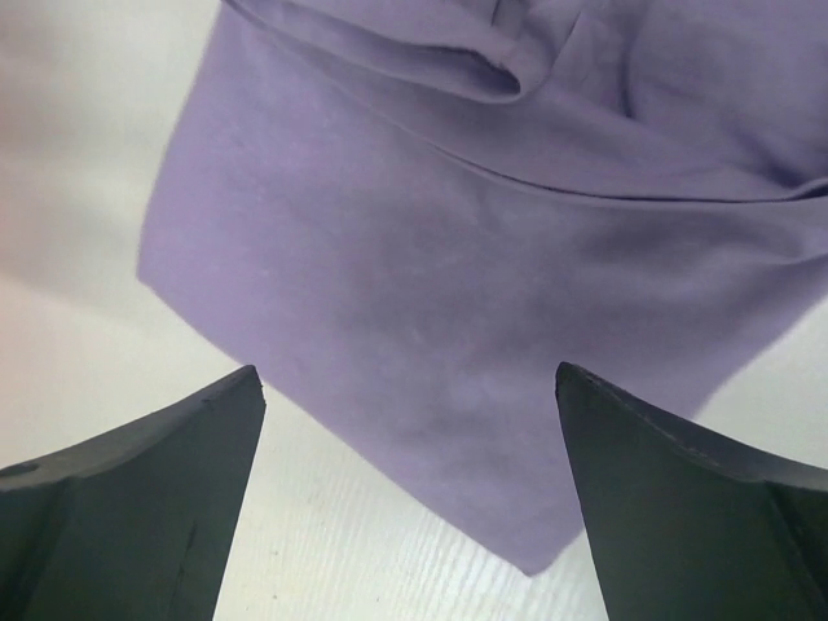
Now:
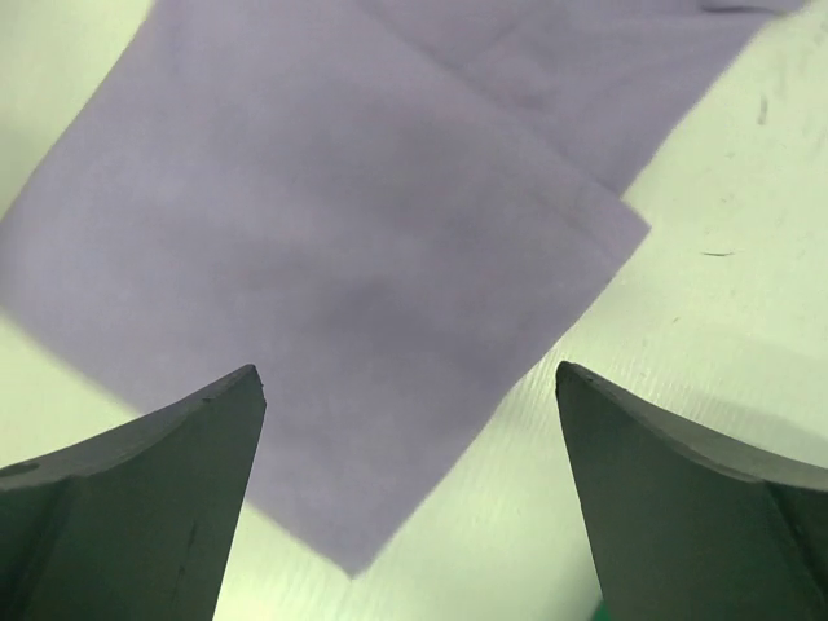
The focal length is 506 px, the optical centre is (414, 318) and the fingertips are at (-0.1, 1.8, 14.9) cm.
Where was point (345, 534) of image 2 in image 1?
[517, 533]
